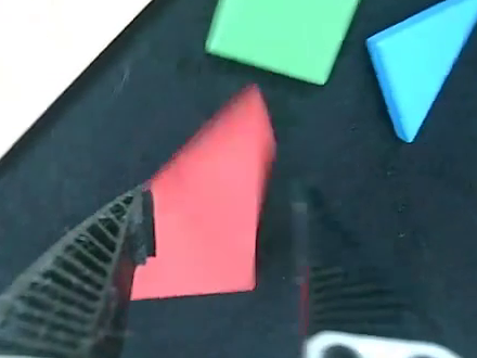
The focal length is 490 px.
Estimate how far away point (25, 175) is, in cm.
14.9
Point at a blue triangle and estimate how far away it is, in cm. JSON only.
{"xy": [415, 52], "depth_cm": 14.3}
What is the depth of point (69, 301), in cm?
9.1
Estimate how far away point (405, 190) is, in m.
0.167
